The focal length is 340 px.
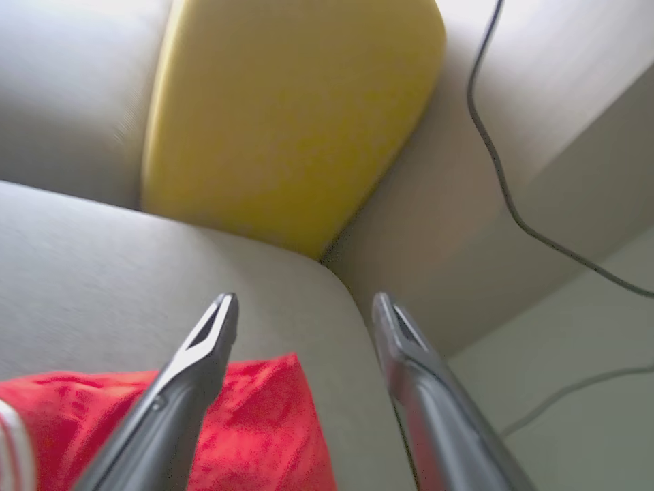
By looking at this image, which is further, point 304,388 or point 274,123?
point 274,123

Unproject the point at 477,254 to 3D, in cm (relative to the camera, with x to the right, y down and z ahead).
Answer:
(15.5, 0.9, 36.2)

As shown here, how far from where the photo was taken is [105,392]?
0.662 feet

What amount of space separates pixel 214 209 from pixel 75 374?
0.271m

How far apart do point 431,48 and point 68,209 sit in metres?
0.423

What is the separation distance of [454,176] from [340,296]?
0.671ft

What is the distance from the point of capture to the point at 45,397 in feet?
0.601

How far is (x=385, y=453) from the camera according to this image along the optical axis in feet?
1.075

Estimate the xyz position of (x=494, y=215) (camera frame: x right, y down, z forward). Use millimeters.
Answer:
(159, -28, 333)

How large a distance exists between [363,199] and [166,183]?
266mm

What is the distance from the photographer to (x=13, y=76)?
424 millimetres

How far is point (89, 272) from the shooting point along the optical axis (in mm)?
283

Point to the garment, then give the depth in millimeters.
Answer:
[258,423], 244 millimeters

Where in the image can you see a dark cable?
(509, 204)

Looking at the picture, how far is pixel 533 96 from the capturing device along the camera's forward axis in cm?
31.6

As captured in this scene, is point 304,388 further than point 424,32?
No

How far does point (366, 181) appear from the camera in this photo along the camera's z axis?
0.463 meters

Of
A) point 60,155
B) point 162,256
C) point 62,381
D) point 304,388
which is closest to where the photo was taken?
point 62,381

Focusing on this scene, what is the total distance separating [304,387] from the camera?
289 mm
